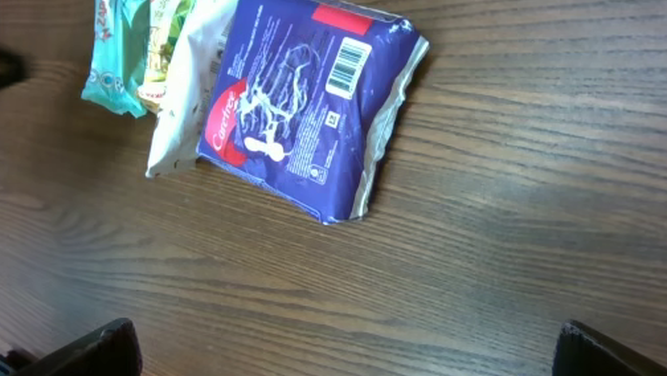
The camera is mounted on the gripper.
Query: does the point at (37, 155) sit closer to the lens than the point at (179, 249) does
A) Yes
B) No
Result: B
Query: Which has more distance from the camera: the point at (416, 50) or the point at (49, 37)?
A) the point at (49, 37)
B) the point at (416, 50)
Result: A
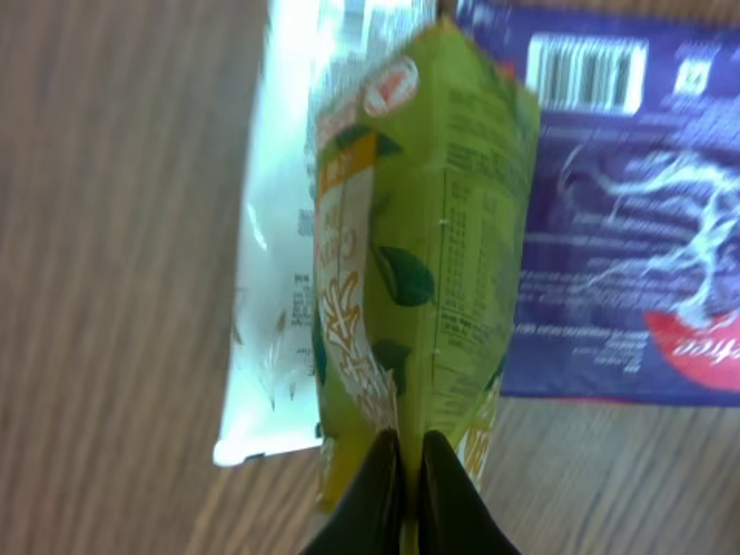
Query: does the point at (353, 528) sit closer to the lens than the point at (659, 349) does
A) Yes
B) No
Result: A
